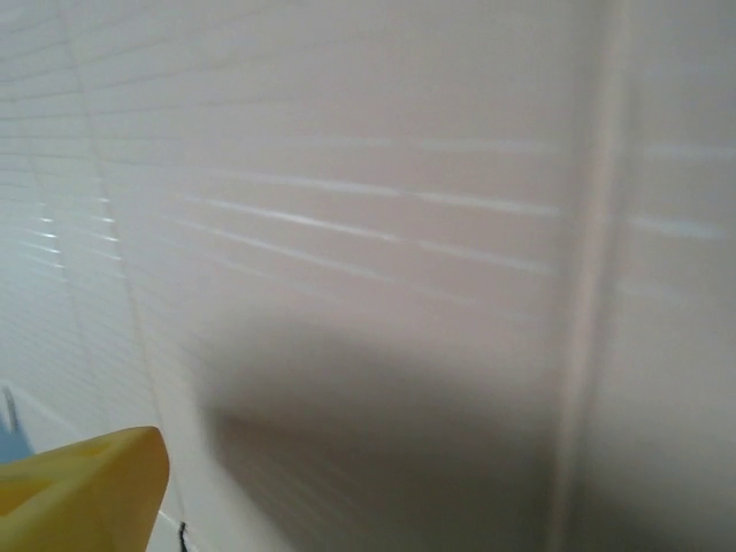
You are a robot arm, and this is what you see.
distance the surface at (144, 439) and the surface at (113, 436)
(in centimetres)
0.6 centimetres

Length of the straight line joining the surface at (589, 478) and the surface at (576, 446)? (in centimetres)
0.5 centimetres

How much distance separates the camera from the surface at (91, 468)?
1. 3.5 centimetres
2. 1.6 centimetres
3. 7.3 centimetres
3. 7.3 centimetres

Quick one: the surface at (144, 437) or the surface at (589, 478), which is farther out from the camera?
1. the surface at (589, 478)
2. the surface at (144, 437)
2. the surface at (144, 437)

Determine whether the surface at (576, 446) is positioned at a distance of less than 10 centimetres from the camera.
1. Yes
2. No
1. Yes

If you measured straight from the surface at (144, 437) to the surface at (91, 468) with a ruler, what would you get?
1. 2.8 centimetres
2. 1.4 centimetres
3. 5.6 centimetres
2. 1.4 centimetres

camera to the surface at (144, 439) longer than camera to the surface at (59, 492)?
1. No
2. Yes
2. Yes

